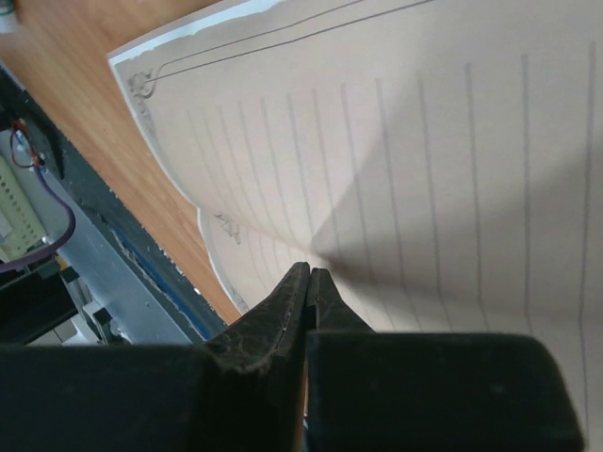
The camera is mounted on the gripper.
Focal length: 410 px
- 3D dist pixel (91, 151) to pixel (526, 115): 34.2 centimeters.
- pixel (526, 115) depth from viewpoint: 8.5 centimeters.
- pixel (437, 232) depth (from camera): 11.2 centimeters.
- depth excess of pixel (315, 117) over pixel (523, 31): 4.8 centimeters.
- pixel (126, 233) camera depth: 39.5 centimeters.
